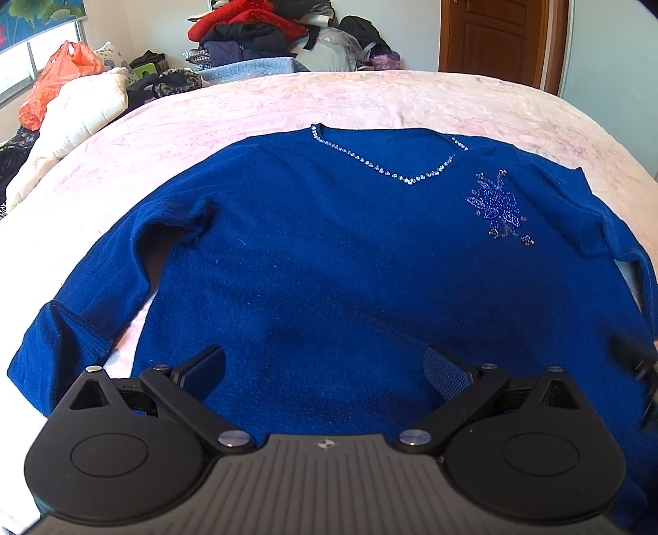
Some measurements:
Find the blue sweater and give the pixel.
(329, 247)

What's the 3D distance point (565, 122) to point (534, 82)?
2240mm.

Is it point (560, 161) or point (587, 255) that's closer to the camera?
Point (587, 255).

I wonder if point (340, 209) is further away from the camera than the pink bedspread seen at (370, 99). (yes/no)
No.

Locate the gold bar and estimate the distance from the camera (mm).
I can't see the gold bar here.

